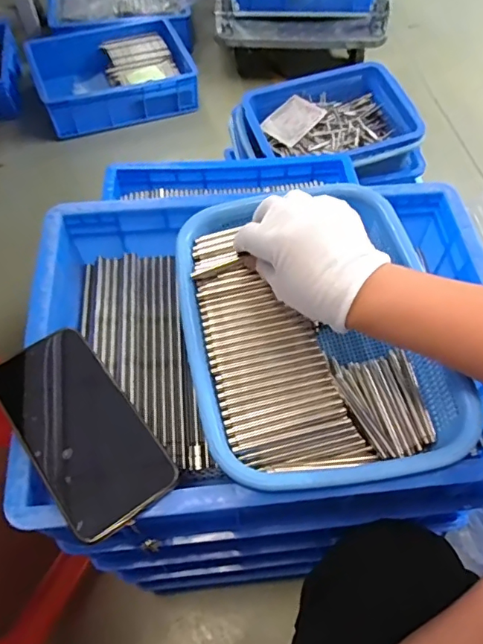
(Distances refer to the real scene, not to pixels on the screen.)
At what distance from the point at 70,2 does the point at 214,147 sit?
610 mm

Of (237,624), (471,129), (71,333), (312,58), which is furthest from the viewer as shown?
(312,58)

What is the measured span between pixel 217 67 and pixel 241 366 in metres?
1.365

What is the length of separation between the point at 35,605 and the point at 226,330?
0.482 meters

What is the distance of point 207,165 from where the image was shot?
84.4 centimetres

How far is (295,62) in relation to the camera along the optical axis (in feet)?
5.126

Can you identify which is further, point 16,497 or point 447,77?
point 447,77

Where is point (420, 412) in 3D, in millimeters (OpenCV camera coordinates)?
(154, 78, 414)

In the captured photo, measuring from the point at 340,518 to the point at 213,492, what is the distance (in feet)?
0.493

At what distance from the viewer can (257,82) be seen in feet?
4.950

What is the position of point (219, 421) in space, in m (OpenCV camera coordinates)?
(-0.016, 0.076, 0.370)

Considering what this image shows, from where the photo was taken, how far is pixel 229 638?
2.324ft

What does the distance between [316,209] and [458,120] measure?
3.868ft

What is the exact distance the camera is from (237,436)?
0.366m

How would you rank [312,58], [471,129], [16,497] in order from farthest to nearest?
[312,58] → [471,129] → [16,497]

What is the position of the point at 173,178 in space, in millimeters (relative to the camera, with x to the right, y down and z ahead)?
(-111, -233, 843)

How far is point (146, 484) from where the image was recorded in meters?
0.336

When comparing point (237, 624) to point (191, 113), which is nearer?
point (237, 624)

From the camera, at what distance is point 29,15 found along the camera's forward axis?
147.4cm

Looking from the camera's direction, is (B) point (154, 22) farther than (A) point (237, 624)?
Yes

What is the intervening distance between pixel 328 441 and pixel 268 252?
0.157 metres

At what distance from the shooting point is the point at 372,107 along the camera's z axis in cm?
104.9

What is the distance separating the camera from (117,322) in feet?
1.634
